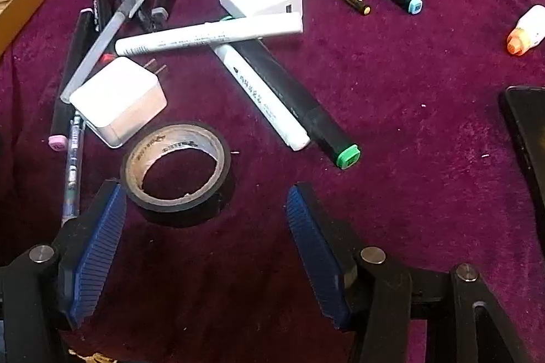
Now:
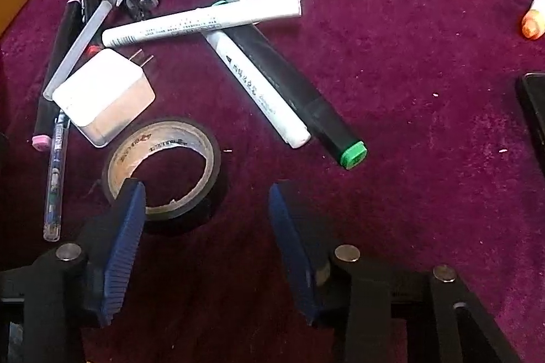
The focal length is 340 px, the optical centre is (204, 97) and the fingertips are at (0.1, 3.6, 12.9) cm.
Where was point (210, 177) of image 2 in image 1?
[220, 176]
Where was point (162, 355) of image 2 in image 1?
[174, 339]
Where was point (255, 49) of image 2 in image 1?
[260, 62]
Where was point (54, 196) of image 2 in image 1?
[72, 191]
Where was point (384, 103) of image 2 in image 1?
[376, 112]
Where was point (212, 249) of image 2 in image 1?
[222, 241]
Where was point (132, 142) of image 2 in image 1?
[147, 143]
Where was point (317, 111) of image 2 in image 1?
[316, 118]
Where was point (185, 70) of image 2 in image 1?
[195, 79]
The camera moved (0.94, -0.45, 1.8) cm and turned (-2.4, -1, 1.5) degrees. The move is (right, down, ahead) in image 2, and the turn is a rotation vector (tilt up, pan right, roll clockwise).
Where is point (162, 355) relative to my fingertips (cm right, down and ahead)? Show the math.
Match in image 1: (174, 339)
Lens distortion: too large to triangulate
Depth by eye ≈ 11.3 cm
Right of the camera ≈ -1.8 cm
Down from the camera ≈ 11.0 cm
From the fingertips = (right, down, depth) − fingertips = (-1.8, 11.0, 11.3) − (0.1, 3.6, 12.9) = (-1.9, 7.4, -1.6) cm
Between the fingers? no
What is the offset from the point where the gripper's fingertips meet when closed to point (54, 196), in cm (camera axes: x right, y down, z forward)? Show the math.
Match in image 1: (72, 191)
Lens distortion: too large to triangulate
Depth by eye ≈ 16.3 cm
Right of the camera ≈ -8.0 cm
Down from the camera ≈ 5.2 cm
From the fingertips = (right, down, depth) − fingertips = (-8.0, 5.2, 16.3) − (0.1, 3.6, 12.9) = (-8.1, 1.6, 3.4) cm
Between the fingers? no
